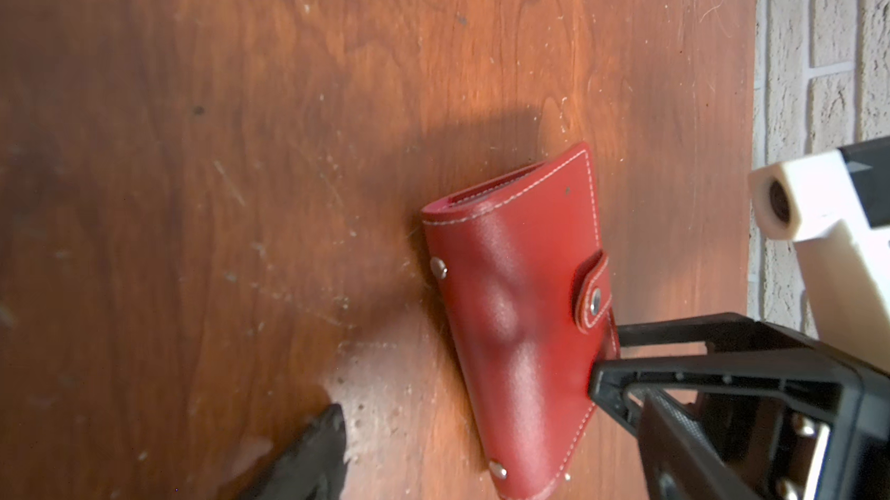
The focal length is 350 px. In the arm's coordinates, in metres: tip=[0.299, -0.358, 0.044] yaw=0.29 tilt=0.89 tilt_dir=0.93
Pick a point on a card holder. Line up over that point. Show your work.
Card holder: pixel (517, 325)
Where the gripper would land: (423, 384)
Gap right in the image: about 0.018 m
Gap up in the image: about 0.019 m
Image right, in the arm's axes = (cos(yaw), sin(yaw)) = (cos(0.29), sin(0.29)) = (0.958, 0.286)
Image up, in the arm's axes = (-sin(yaw), cos(yaw)) = (-0.286, 0.958)
Move = gap right * image right + gap up * image up = 0.018 * (0.958, 0.286) + 0.019 * (-0.286, 0.958) = (0.012, 0.023) m
New position = tip + move = (0.299, -0.358) + (0.012, 0.023) = (0.311, -0.335) m
Length of the move = sqrt(0.012^2 + 0.023^2) = 0.026 m
Lined up to begin with (within 0.02 m)? 0.026 >= 0.02, so no
